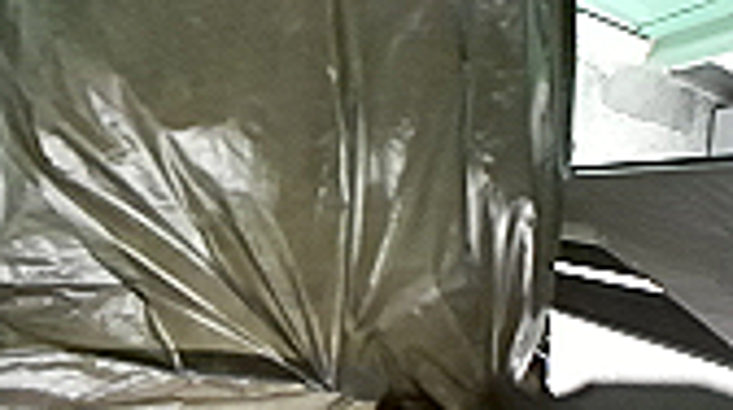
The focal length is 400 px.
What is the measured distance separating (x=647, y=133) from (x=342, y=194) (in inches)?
50.73

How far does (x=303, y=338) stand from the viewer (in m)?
0.14

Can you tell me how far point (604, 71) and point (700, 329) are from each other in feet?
3.61

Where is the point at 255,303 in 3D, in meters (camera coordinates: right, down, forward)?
(-0.040, 0.036, 0.143)

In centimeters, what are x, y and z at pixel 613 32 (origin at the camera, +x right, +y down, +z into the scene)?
(65.0, -45.6, 104.2)

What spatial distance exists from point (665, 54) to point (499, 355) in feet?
4.25

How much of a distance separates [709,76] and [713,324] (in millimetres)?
1370

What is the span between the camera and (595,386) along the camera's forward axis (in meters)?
0.12

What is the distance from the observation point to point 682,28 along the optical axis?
1031 mm

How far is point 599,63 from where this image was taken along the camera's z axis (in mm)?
1031

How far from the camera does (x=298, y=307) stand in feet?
0.47

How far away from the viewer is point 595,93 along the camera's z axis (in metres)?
1.03

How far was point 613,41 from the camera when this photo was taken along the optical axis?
1043mm

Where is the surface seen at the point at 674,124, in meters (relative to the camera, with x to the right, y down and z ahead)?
(0.907, -0.239, 1.164)

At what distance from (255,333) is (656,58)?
1.36 metres

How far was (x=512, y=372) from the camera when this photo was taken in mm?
148

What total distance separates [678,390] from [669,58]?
130.4cm

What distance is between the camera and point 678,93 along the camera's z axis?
45.77 inches
